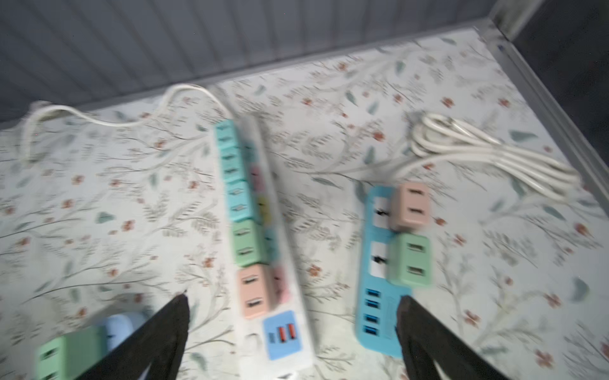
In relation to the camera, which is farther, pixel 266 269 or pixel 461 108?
pixel 461 108

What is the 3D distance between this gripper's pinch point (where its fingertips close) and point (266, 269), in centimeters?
12.4

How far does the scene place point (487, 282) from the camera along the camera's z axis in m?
0.232

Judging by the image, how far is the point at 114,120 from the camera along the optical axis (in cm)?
40.2

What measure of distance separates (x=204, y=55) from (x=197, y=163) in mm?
208

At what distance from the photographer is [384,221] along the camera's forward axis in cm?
24.1

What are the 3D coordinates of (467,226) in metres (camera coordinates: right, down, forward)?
(0.210, 0.047, 0.256)

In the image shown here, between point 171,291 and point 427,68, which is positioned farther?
point 427,68

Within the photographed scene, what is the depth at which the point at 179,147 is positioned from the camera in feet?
1.174

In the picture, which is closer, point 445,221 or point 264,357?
point 264,357

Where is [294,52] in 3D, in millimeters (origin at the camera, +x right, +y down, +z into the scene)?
(3, -245, 421)

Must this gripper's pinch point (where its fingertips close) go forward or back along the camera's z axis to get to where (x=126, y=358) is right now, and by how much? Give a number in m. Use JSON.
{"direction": "back", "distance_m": 0.034}

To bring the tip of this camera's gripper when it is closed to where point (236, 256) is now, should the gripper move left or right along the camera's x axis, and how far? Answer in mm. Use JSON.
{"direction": "left", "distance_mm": 53}

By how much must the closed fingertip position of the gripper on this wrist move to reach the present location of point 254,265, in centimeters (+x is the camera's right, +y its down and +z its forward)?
(-3.6, 2.1, 10.7)

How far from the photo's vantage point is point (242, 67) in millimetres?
435

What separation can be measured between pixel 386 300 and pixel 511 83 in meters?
0.361

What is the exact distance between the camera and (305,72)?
386mm

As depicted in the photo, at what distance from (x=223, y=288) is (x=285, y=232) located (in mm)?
104

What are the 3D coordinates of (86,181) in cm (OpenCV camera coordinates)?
(-34.5, -0.5, 35.6)

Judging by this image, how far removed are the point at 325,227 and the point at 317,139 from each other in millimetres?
128

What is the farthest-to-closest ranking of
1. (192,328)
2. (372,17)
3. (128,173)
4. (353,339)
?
(372,17) → (128,173) → (192,328) → (353,339)

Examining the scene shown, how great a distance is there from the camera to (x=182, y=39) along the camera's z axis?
0.375 m

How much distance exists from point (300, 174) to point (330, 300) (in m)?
0.156

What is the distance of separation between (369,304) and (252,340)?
124mm

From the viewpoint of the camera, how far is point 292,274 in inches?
9.28

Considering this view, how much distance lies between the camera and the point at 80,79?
41.5cm

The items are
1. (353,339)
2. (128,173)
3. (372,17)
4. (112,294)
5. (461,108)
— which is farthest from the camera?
(372,17)
